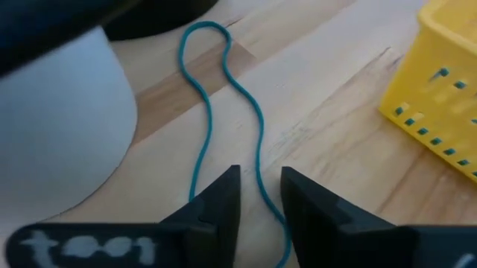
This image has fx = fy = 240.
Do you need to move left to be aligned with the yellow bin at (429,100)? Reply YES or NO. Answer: NO
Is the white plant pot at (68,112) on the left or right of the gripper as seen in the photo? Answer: Left
